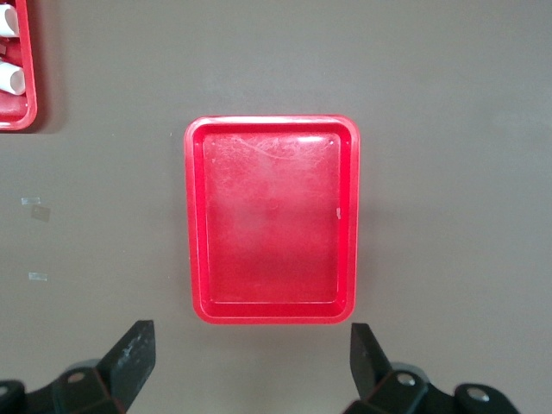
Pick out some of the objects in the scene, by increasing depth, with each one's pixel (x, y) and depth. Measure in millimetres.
- red plastic tray: [16, 112], 522 mm
- red plastic tray: [272, 201], 549 mm

